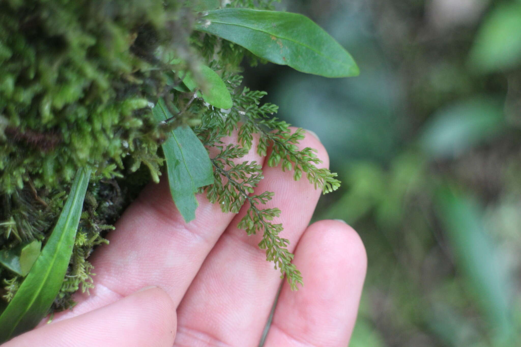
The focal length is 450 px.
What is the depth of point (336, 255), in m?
0.12
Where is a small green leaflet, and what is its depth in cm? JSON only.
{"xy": [280, 39], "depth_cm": 9.6}
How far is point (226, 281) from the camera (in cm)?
12.0
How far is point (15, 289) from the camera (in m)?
0.09
